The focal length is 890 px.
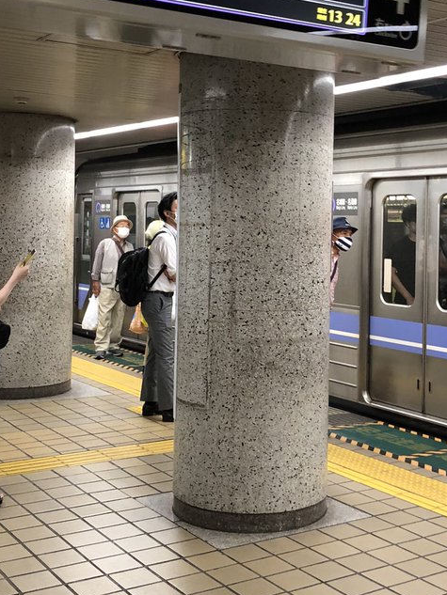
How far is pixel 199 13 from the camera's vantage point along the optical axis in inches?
124

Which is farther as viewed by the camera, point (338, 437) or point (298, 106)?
point (338, 437)

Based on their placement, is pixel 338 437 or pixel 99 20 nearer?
pixel 99 20

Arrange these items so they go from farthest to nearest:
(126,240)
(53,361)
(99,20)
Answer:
(126,240)
(53,361)
(99,20)

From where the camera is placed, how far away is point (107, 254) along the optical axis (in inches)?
451

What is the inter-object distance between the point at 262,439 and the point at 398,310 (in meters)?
3.44

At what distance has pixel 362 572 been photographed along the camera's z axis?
14.8ft

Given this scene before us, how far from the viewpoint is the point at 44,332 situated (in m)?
8.92

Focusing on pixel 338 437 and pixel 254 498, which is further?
pixel 338 437

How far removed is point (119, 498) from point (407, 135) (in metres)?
4.12

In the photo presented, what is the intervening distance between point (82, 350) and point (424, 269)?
247 inches

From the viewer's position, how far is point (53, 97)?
7.97 meters

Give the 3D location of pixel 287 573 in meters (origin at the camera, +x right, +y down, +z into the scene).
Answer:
(0.32, 1.38, 4.49)

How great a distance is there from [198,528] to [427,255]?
143 inches

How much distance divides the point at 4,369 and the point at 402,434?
387 centimetres

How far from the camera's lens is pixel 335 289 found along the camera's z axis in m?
8.78

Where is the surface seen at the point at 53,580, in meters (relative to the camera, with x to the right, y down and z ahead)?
(-0.83, 1.38, 4.44)

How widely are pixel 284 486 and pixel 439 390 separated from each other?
3.04m

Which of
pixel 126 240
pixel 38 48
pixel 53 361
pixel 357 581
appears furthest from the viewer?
pixel 126 240

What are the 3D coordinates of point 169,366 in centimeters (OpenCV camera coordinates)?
(-46, 60, 779)

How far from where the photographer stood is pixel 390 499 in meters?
5.71

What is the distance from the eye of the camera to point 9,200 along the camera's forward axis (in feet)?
28.7

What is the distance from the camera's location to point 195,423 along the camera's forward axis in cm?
511
